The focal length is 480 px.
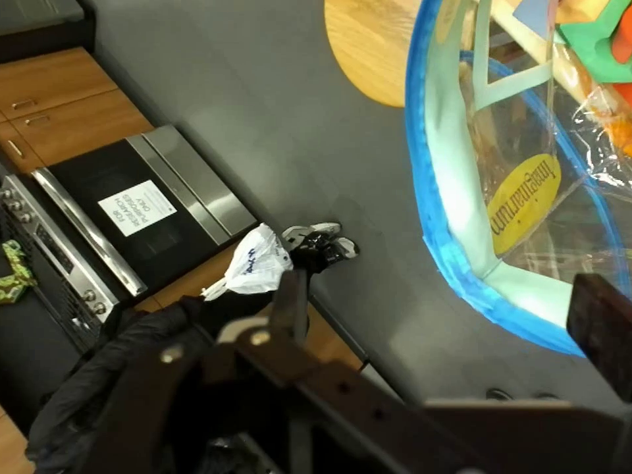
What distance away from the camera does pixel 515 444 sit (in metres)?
0.083

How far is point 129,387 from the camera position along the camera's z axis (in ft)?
0.319

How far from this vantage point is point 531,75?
33.6 centimetres

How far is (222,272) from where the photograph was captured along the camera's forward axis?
2.499 m

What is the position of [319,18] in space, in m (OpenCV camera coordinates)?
(0.016, -0.834, 1.850)

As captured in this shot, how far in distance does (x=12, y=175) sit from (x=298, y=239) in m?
1.305

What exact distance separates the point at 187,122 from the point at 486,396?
2129 mm

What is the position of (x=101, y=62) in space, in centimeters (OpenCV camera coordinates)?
(-129.9, -106.2, 304.9)

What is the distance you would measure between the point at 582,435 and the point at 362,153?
1.989m

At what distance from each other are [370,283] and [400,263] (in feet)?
0.833

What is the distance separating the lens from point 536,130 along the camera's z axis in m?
0.433

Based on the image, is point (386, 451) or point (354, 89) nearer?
point (386, 451)

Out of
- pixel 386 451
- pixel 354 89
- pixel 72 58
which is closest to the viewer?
pixel 386 451

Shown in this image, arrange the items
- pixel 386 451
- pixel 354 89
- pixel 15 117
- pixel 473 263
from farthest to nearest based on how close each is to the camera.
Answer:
pixel 15 117, pixel 354 89, pixel 473 263, pixel 386 451

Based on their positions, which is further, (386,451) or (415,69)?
(415,69)

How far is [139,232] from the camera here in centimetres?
238.2

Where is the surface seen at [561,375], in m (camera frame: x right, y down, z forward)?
(0.995, 0.561, 1.889)

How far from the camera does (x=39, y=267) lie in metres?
2.457

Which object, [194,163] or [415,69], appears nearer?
[415,69]

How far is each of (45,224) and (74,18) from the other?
1.273 m

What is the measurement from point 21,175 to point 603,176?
246.9cm

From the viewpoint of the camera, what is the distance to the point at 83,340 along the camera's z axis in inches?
100.53

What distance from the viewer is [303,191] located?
240.3 cm
